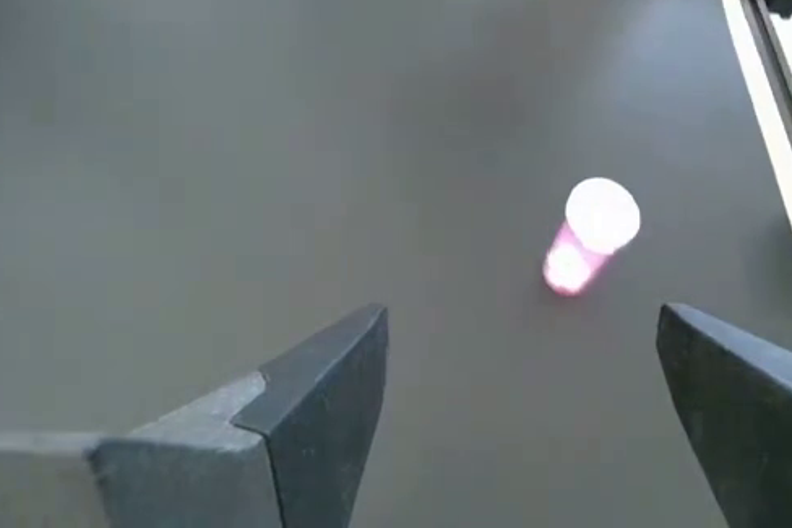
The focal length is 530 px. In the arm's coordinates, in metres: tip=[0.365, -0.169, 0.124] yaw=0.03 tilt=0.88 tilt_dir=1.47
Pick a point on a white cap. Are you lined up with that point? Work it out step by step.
White cap: pixel (602, 212)
Going straight down, the gripper lands at: (455, 433)
Gap right in the picture ~ 0.048 m
Gap up in the picture ~ 0.073 m
Picture right, in the arm's axes = (cos(yaw), sin(yaw)) = (cos(0.03), sin(0.03)) = (1.000, 0.030)
Picture up, in the arm's axes = (-sin(yaw), cos(yaw)) = (-0.030, 1.000)
Move = gap right * picture right + gap up * picture up = 0.048 * (1.000, 0.030) + 0.073 * (-0.030, 1.000) = (0.046, 0.074) m
Target = tip + move = (0.365, -0.169) + (0.046, 0.074) = (0.411, -0.095) m
Distance to move = sqrt(0.046**2 + 0.074**2) = 0.087 m
Lined up (within 0.02 m)? 0.087 >= 0.02, so no
